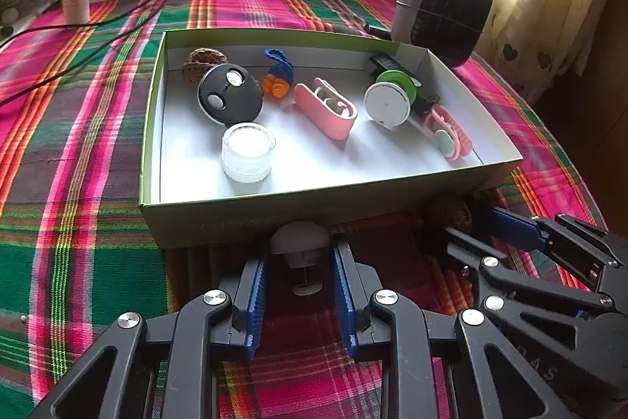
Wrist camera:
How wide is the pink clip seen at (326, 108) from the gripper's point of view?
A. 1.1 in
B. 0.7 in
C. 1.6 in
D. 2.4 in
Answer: A
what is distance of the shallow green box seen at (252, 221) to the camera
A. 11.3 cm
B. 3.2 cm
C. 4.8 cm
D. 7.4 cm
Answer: A
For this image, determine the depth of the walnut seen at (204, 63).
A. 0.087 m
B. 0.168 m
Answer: B
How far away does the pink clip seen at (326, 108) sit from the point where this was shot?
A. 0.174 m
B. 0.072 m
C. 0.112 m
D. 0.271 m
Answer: A
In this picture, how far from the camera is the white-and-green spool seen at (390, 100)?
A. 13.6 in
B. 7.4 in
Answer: B
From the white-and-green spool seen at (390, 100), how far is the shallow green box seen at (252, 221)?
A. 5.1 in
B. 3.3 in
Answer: A
